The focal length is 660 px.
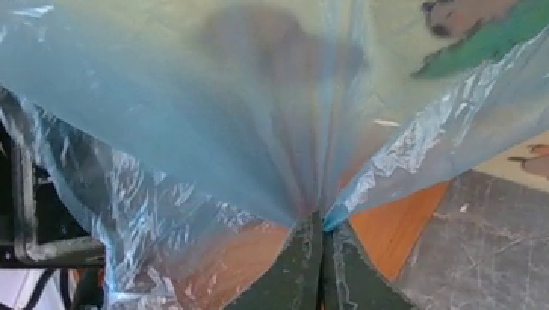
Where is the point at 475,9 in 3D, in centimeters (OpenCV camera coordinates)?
(2.9, -2.0, 9.0)

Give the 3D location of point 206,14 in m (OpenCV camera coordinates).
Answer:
(-0.010, -0.021, 0.097)

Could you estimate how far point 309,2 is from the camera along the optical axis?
0.301 feet

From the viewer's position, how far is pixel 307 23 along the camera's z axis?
95mm

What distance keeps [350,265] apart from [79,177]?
0.119 m

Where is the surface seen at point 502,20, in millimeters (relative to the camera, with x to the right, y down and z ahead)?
(33, -19, 92)

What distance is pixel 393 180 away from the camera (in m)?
0.117

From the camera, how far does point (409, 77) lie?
0.335ft

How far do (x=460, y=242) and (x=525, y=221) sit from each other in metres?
0.034

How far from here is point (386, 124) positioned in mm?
111

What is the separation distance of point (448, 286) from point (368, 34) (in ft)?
0.705

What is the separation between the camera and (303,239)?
0.397 ft

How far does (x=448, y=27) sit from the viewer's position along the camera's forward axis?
9.3 cm

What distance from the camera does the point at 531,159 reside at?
146 millimetres

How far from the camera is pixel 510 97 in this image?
0.103 metres
